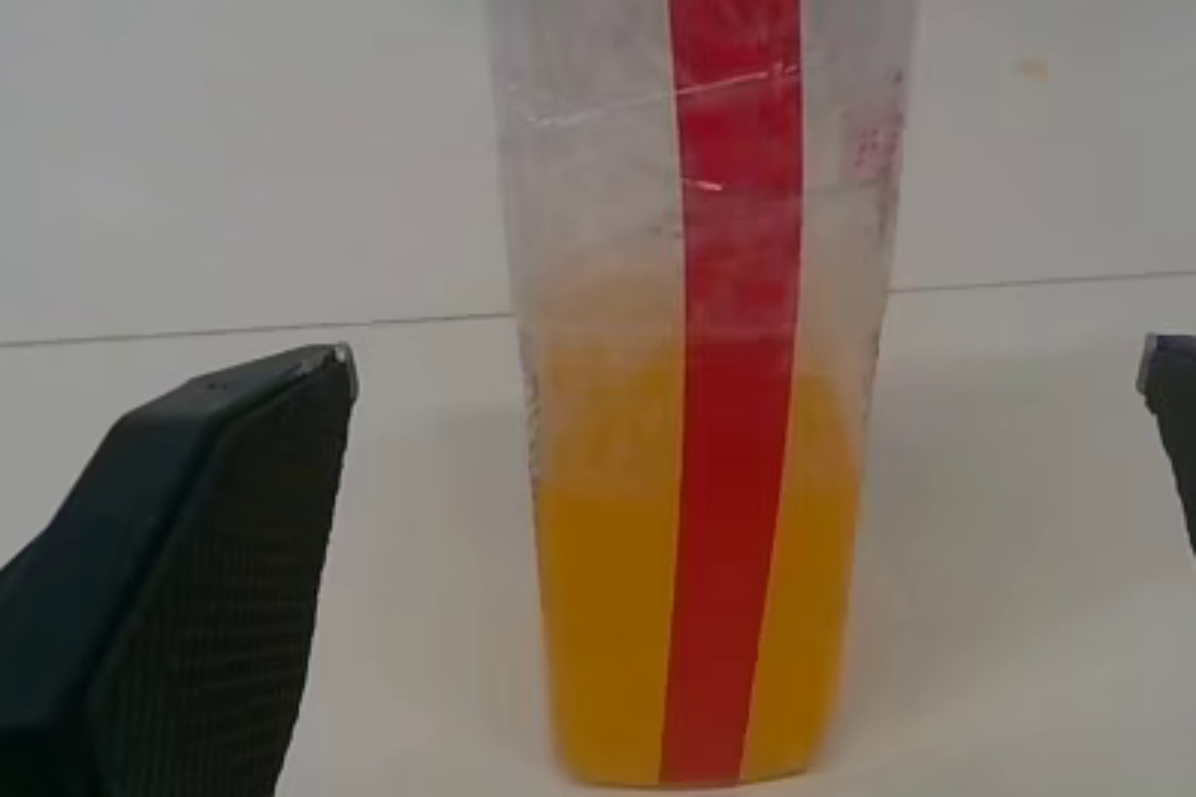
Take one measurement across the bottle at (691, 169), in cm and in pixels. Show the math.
True size ≈ 4.1 cm
Edges: (502, 169), (898, 169)
Size in the image = 898 - 502 = 396 px
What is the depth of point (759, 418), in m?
0.14
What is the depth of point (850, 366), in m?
0.13
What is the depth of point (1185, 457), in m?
0.10
